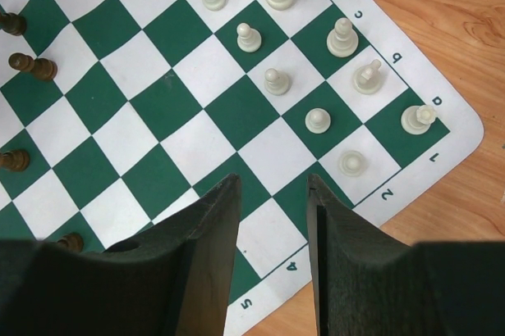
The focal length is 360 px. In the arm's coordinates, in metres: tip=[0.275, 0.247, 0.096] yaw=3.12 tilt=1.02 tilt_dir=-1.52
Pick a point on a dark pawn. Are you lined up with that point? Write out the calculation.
Dark pawn: pixel (12, 22)
Where the gripper would land if it went straight down: (291, 185)
Offset right in the image ≈ -0.197 m
Offset up in the image ≈ 0.114 m
Image right, in the arm's axes = (cos(yaw), sin(yaw)) = (cos(3.12), sin(3.12)) = (-1.000, 0.022)
Image up, in the arm's axes = (-sin(yaw), cos(yaw)) = (-0.022, -1.000)
Move = offset right · image right + offset up · image up = -0.197 · (-1.000, 0.022) + 0.114 · (-0.022, -1.000) = (0.194, -0.118) m
Target = tip + move = (0.275, 0.247) + (0.194, -0.118) = (0.469, 0.129) m
Length of the move = √(0.194² + (-0.118)²) = 0.227 m
Lined up (within 0.02 m)? 0.227 ≥ 0.02, so no
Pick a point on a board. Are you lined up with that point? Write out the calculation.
Board: pixel (155, 118)
Where the gripper would land if it went straight down: (291, 185)
Offset right in the image ≈ -0.092 m
Offset up in the image ≈ 0.045 m
Image right, in the arm's axes = (cos(yaw), sin(yaw)) = (cos(3.12), sin(3.12)) = (-1.000, 0.022)
Image up, in the arm's axes = (-sin(yaw), cos(yaw)) = (-0.022, -1.000)
Move = offset right · image right + offset up · image up = -0.092 · (-1.000, 0.022) + 0.045 · (-0.022, -1.000) = (0.091, -0.047) m
Target = tip + move = (0.275, 0.247) + (0.091, -0.047) = (0.366, 0.200) m
Length of the move = √(0.091² + (-0.047)²) = 0.102 m
Lined up (within 0.02 m)? 0.102 ≥ 0.02, so no
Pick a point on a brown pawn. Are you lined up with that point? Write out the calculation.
Brown pawn: pixel (12, 160)
Where the gripper would land if it went straight down: (291, 185)
Offset right in the image ≈ -0.187 m
Offset up in the image ≈ 0.016 m
Image right, in the arm's axes = (cos(yaw), sin(yaw)) = (cos(3.12), sin(3.12)) = (-1.000, 0.022)
Image up, in the arm's axes = (-sin(yaw), cos(yaw)) = (-0.022, -1.000)
Move = offset right · image right + offset up · image up = -0.187 · (-1.000, 0.022) + 0.016 · (-0.022, -1.000) = (0.187, -0.020) m
Target = tip + move = (0.275, 0.247) + (0.187, -0.020) = (0.462, 0.227) m
Length of the move = √(0.187² + (-0.020)²) = 0.188 m
Lined up (within 0.02 m)? 0.188 ≥ 0.02, so no
